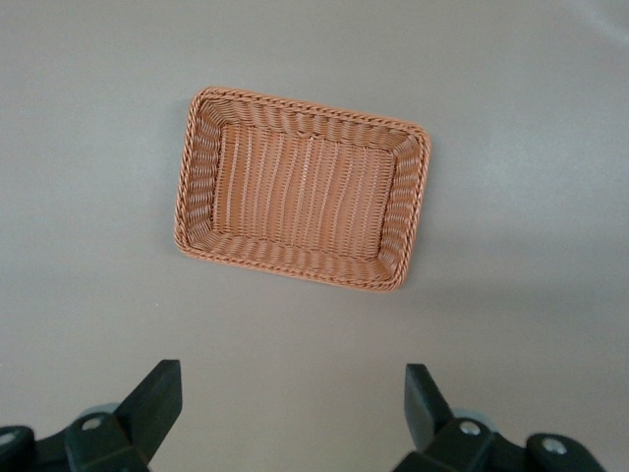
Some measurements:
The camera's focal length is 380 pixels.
[INFO] object width the basket at pixel (298, 189) (m): 0.245
[INFO] the basket at pixel (298, 189) estimated length (m): 0.346
[INFO] the basket at pixel (298, 189) observed depth (m): 0.600
